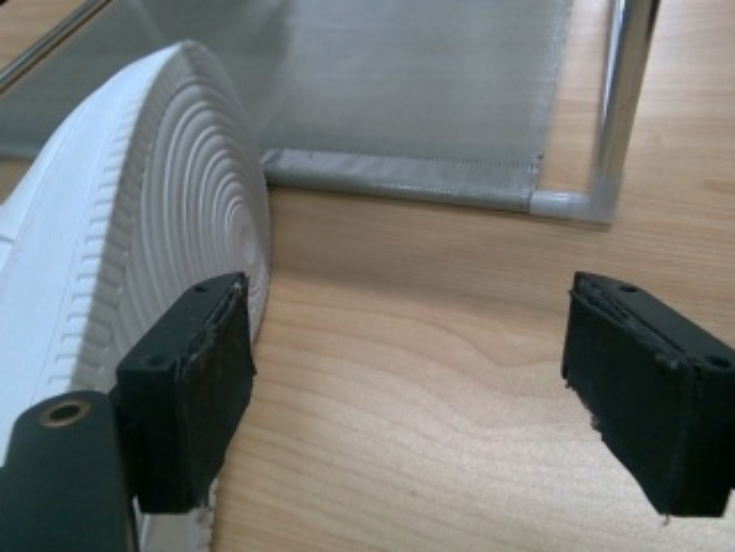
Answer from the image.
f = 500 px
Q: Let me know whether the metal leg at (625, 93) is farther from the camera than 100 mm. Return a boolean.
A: True
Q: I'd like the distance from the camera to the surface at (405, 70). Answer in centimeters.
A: ~31.6 cm.
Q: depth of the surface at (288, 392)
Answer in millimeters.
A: ~202 mm.
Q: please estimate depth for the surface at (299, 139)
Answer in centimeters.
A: ~29.4 cm.
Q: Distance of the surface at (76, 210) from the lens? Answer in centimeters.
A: ~13.3 cm.
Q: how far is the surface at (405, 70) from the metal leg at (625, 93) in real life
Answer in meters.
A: ~0.172 m.
